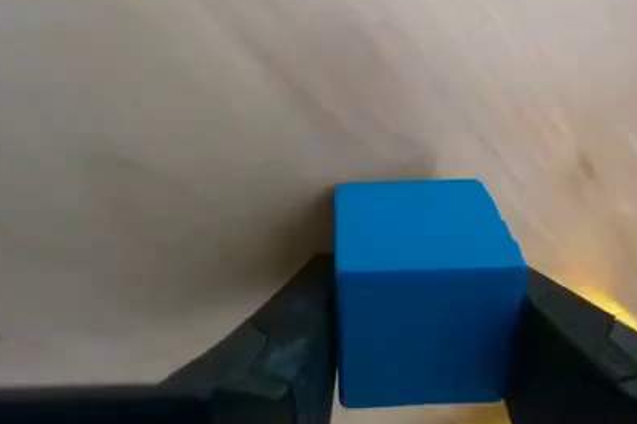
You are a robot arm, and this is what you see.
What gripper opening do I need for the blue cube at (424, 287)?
3.0 centimetres.
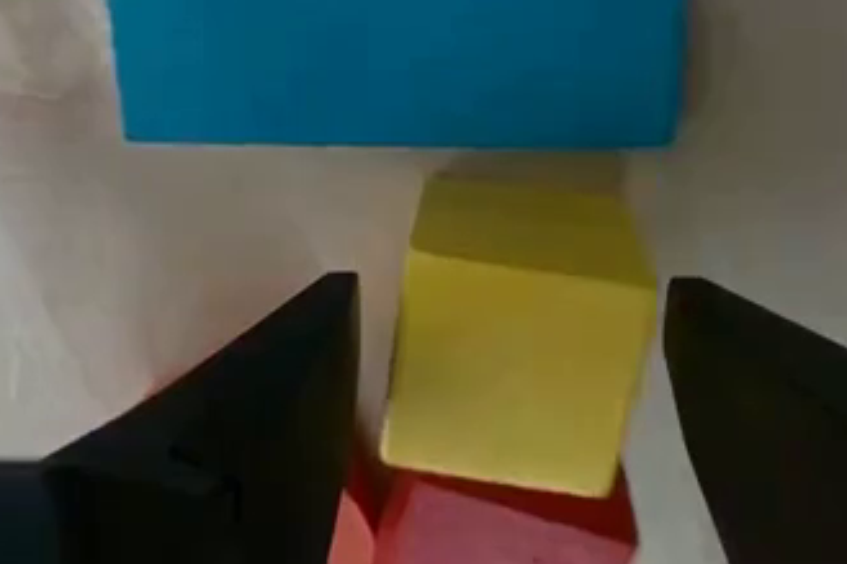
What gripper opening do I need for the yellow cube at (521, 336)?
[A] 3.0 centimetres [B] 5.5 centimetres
[A] 3.0 centimetres
